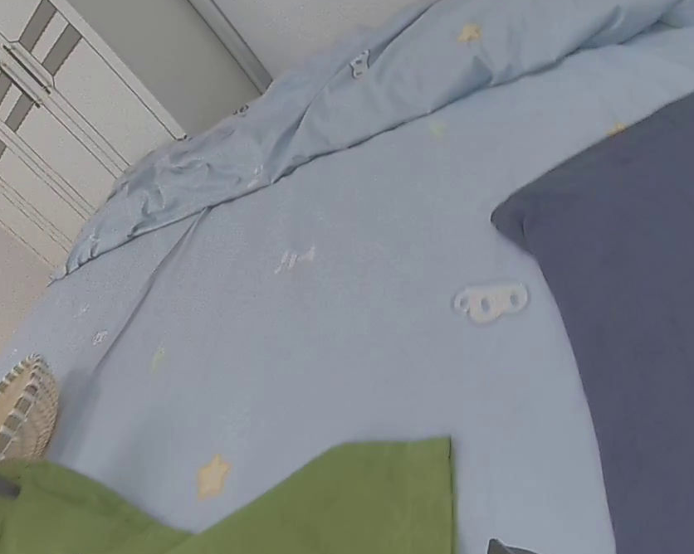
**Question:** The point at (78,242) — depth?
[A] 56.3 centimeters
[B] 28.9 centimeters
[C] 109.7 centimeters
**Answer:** [C]

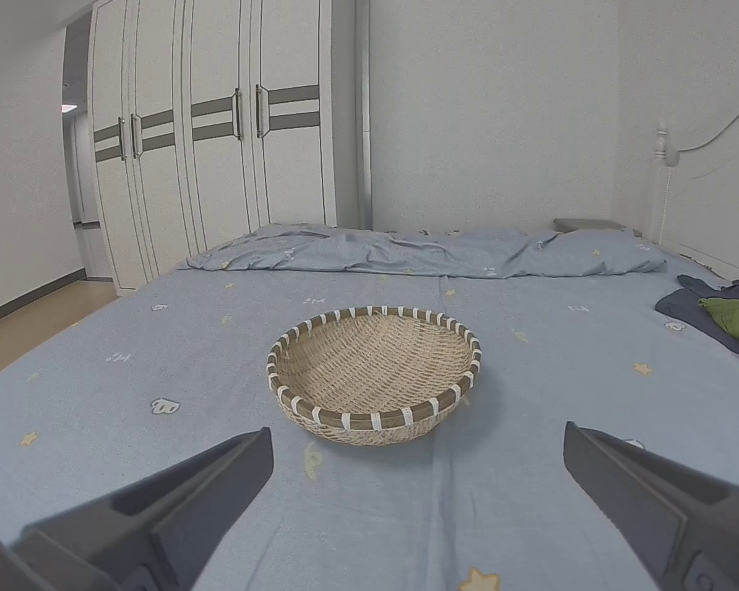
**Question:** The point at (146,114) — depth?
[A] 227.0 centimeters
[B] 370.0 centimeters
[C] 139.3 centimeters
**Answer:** [C]

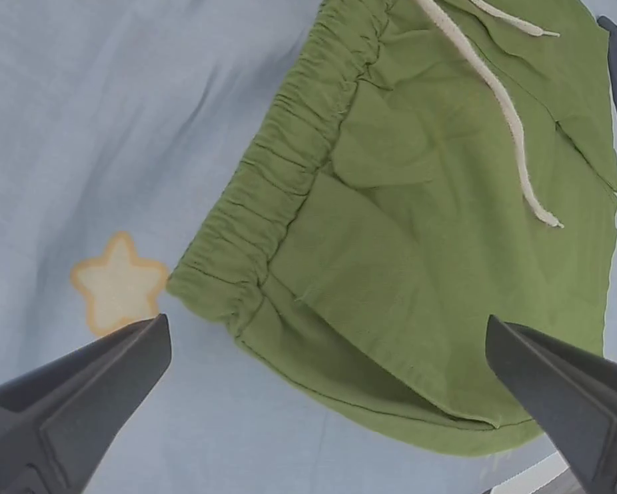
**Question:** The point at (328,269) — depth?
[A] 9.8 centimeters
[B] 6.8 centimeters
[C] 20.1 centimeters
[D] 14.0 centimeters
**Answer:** [D]

